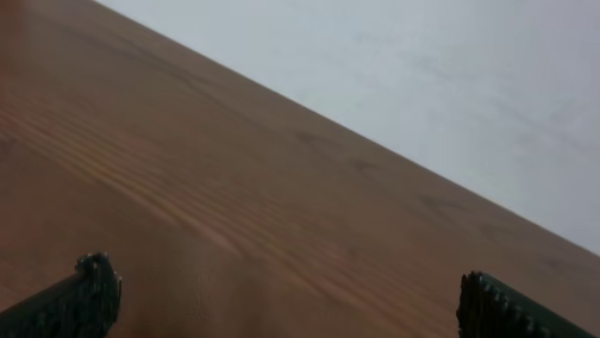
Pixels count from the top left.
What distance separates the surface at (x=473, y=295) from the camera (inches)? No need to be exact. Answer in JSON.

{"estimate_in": 4}

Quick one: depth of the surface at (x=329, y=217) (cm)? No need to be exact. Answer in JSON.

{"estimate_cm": 42}

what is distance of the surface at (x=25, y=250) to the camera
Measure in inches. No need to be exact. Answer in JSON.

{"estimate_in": 10}

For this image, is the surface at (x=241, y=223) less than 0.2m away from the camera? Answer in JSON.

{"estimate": false}

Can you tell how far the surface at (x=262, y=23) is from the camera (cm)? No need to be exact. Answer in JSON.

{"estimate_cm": 58}

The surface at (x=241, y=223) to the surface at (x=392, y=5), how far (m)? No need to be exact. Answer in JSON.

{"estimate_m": 0.38}

